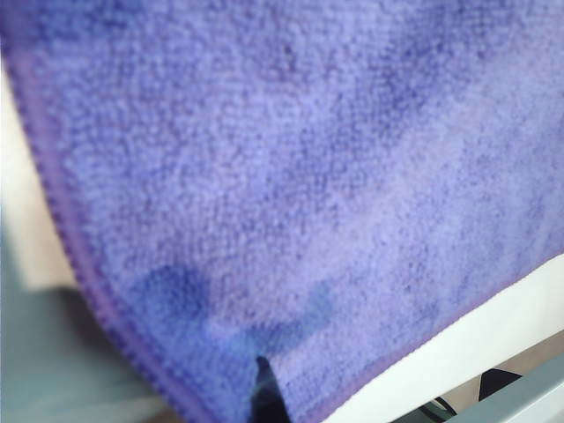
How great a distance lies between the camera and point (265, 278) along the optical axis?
0.091 m

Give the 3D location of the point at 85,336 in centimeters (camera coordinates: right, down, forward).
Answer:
(-3.9, 2.4, 7.7)

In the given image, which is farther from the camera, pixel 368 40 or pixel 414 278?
pixel 414 278

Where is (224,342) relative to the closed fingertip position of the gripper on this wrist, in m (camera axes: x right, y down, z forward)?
(-0.006, -0.008, -0.003)

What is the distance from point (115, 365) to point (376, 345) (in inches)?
2.99

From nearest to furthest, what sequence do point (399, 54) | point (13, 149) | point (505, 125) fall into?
point (13, 149)
point (399, 54)
point (505, 125)

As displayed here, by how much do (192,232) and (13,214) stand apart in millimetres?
28

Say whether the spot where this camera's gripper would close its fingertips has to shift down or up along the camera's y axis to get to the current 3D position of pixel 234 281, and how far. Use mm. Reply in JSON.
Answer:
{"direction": "up", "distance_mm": 23}

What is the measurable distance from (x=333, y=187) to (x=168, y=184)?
37mm

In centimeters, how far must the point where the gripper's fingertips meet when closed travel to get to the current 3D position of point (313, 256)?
3.1

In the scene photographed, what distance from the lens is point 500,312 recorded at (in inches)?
7.09

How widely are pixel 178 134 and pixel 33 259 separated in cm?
3.2

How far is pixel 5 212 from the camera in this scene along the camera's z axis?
2.48 inches

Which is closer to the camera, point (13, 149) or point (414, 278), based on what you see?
point (13, 149)

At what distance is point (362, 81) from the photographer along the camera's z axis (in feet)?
0.278

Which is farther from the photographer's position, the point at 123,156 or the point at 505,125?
the point at 505,125

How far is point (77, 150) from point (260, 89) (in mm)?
32

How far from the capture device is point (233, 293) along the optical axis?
0.289 ft

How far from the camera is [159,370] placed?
8.3 centimetres

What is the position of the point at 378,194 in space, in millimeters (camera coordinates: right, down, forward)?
(22, -5, 100)

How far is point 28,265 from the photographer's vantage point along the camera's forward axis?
0.067 meters

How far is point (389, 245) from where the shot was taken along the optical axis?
0.112m

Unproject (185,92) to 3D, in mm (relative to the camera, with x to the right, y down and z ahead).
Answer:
(-17, -20, 67)

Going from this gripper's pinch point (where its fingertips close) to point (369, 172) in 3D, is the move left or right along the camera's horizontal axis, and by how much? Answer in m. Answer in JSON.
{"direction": "right", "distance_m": 0.028}

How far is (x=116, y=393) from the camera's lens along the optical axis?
8.6 cm

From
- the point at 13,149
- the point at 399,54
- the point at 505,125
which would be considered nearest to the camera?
the point at 13,149

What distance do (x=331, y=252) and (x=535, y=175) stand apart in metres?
0.090
